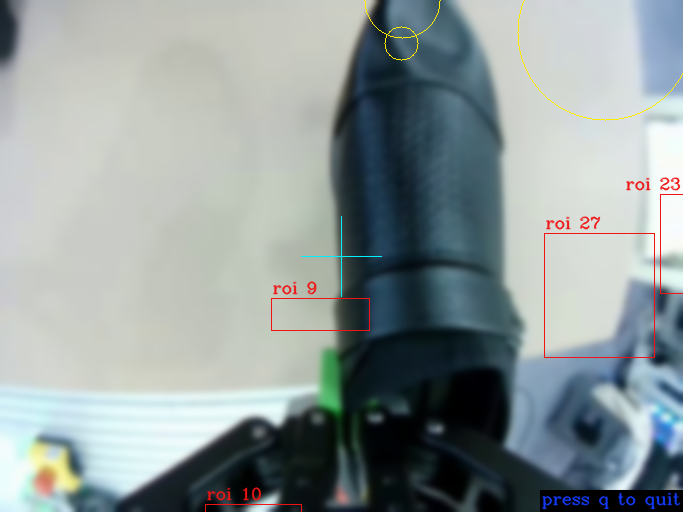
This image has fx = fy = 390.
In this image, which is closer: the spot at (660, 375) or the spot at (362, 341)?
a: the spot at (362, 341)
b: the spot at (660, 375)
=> a: the spot at (362, 341)
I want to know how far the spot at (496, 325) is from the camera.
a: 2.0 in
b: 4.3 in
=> b: 4.3 in
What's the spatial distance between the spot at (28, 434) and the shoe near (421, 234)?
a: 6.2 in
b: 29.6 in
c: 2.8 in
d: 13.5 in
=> b: 29.6 in
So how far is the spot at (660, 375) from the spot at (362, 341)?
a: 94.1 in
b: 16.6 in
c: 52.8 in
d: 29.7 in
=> a: 94.1 in
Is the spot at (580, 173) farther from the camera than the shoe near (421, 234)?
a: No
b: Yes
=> b: Yes
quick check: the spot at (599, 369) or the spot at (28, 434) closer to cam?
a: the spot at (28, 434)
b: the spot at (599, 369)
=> a: the spot at (28, 434)
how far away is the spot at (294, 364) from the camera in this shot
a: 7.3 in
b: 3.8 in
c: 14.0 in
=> c: 14.0 in
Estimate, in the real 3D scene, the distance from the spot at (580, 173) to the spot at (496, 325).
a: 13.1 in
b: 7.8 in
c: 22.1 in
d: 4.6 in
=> a: 13.1 in
